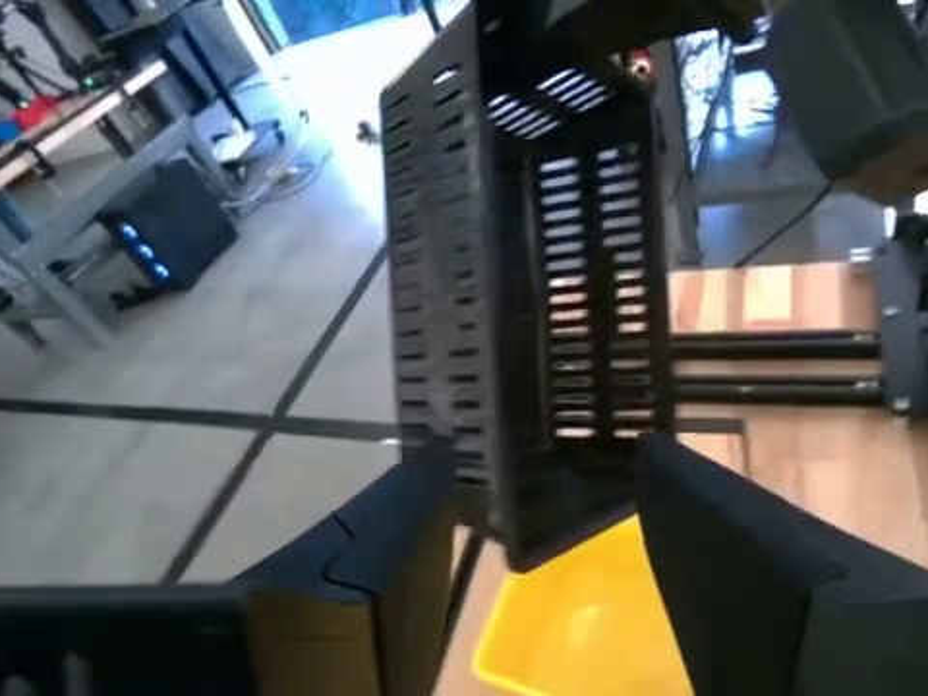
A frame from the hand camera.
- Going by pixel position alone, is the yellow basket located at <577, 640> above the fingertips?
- No.
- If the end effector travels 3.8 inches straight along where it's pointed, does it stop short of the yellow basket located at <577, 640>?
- Yes.
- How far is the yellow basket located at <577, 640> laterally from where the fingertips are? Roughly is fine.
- Right by 2 inches.
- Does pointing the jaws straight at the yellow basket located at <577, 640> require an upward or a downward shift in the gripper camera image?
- Down.
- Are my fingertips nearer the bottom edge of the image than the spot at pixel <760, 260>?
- Yes.
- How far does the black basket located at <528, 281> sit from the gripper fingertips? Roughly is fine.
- 6 inches.
